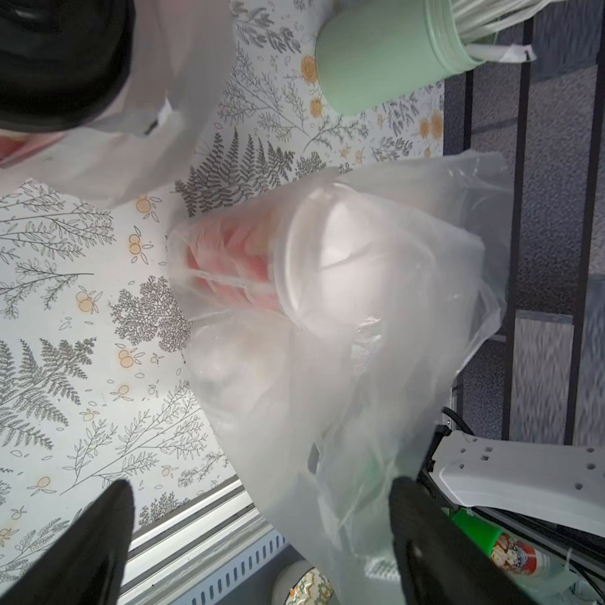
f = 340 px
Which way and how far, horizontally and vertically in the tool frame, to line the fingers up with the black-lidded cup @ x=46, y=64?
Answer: left 6.6 cm, up 10.2 cm
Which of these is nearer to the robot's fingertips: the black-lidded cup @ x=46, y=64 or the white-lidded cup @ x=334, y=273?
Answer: white-lidded cup
